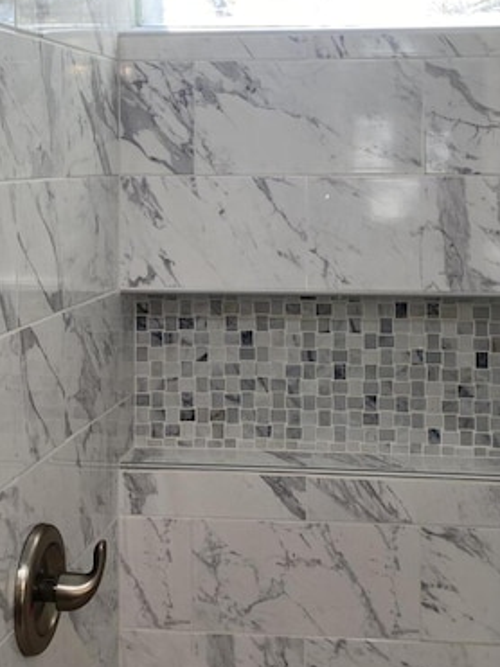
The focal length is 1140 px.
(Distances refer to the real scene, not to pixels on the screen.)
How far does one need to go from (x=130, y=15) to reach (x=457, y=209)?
0.75 metres

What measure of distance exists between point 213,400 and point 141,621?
17.3 inches

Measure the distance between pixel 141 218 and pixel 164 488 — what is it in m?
0.52

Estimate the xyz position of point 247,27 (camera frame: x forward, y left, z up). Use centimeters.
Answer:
(222, 1, 60)

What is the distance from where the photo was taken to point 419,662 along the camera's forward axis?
2230mm

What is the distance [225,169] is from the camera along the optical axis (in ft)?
7.20

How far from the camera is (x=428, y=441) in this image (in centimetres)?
228

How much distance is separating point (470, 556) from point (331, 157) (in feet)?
2.59

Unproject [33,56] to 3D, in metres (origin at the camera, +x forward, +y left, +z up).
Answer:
(1.71, 0.33, 0.42)

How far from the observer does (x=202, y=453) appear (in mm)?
2341

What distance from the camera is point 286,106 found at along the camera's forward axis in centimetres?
216

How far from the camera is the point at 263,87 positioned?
2159 millimetres

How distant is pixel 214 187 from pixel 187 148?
0.31ft

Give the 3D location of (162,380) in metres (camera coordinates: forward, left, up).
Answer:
(2.36, 0.17, -0.09)

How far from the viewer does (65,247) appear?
190cm

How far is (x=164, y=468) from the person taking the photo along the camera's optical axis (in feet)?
7.45

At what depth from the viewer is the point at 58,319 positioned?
188 centimetres

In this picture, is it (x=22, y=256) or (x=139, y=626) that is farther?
(x=139, y=626)

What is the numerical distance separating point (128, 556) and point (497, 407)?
77cm

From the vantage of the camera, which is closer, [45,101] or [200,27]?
[45,101]
